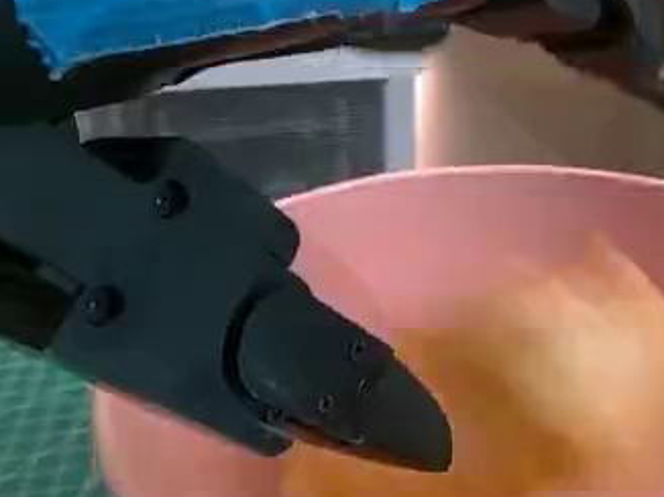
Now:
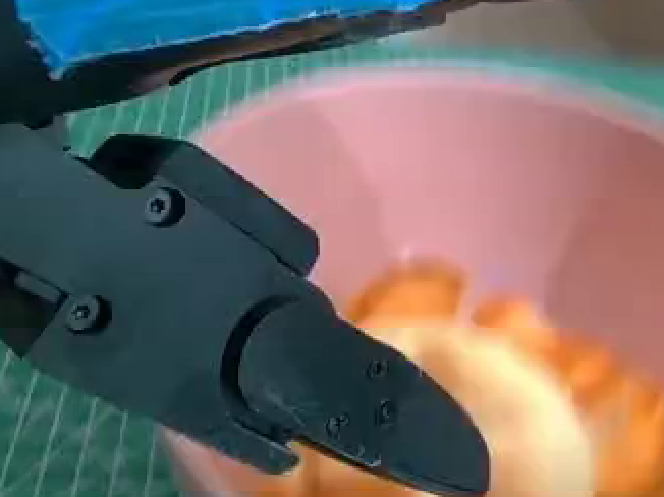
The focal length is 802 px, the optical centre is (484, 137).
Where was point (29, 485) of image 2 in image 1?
out of view
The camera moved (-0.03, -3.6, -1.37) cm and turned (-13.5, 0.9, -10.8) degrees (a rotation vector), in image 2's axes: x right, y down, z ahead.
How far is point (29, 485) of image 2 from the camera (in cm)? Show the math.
Same point in image 1: out of view, so can't triangulate
Depth: about 22.1 cm
